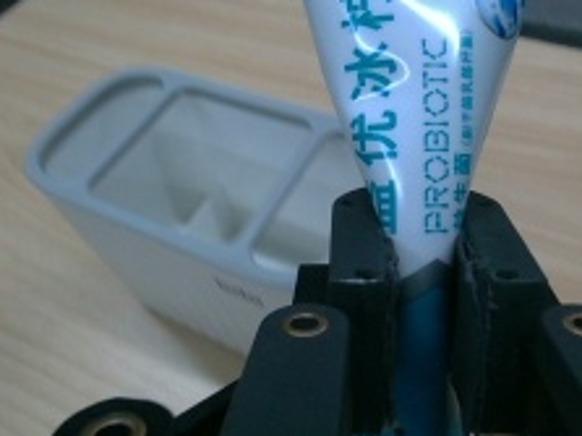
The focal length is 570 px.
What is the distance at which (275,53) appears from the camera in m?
0.446

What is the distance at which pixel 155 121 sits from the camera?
257 mm

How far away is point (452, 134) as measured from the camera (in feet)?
0.261

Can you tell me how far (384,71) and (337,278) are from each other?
0.029 metres

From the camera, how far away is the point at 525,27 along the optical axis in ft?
4.134

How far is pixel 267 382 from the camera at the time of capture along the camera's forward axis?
6.2 centimetres

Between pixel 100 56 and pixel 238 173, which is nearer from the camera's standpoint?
pixel 238 173

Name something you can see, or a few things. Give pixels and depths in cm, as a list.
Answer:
- grey compartmented plastic holder [189, 199]: 27.4 cm

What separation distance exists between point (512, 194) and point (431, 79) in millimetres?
274

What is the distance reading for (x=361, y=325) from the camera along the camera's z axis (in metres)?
0.077

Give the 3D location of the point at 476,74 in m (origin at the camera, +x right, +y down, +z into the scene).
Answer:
(0.026, -0.020, 0.076)

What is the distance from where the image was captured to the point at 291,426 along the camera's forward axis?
0.055m

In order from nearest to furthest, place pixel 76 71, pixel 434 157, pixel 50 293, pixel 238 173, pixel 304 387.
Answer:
pixel 304 387, pixel 434 157, pixel 238 173, pixel 50 293, pixel 76 71

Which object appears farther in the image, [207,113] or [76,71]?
[76,71]

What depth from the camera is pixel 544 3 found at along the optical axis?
51.11 inches

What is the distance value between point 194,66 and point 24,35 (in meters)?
0.171

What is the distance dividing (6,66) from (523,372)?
514 millimetres

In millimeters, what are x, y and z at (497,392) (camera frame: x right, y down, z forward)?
(29, 24, 76)
